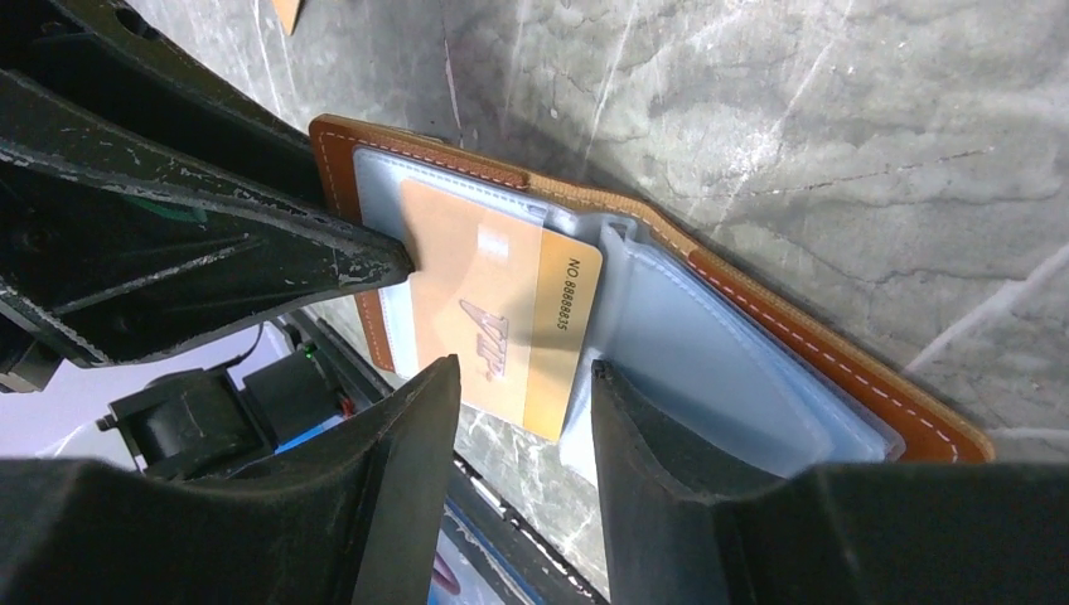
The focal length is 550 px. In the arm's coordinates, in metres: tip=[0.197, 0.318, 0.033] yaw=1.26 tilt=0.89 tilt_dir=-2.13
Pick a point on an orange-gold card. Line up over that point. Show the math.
Orange-gold card: at (502, 282)
Going straight down, the gripper lands at: (546, 355)
Error right in the picture ≈ -0.010 m
Error up in the picture ≈ 0.022 m
Picture right, in the arm's axes = (cos(yaw), sin(yaw)) = (cos(1.26), sin(1.26)) = (0.306, 0.952)
Picture up, in the arm's axes = (-sin(yaw), cos(yaw)) = (-0.952, 0.306)
Move = error right × picture right + error up × picture up = -0.010 × (0.306, 0.952) + 0.022 × (-0.952, 0.306) = (-0.024, -0.003) m
Goal = tip + move = (0.197, 0.318) + (-0.024, -0.003) = (0.173, 0.315) m
Distance to move = √((-0.024)² + (-0.003)²) = 0.024 m
Lined up already (within 0.02 m)? 0.024 ≥ 0.02, so no
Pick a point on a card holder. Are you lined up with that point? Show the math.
Card holder: at (736, 362)
Going straight down, the gripper lands at: (546, 355)
Error right in the picture ≈ 0.050 m
Error up in the picture ≈ 0.031 m
Picture right, in the arm's axes = (cos(yaw), sin(yaw)) = (cos(1.26), sin(1.26)) = (0.306, 0.952)
Picture up, in the arm's axes = (-sin(yaw), cos(yaw)) = (-0.952, 0.306)
Move = error right × picture right + error up × picture up = 0.050 × (0.306, 0.952) + 0.031 × (-0.952, 0.306) = (-0.014, 0.057) m
Goal = tip + move = (0.197, 0.318) + (-0.014, 0.057) = (0.183, 0.375) m
Distance to move = √((-0.014)² + 0.057²) = 0.059 m
Lined up (within 0.02 m)? 0.059 ≥ 0.02, so no
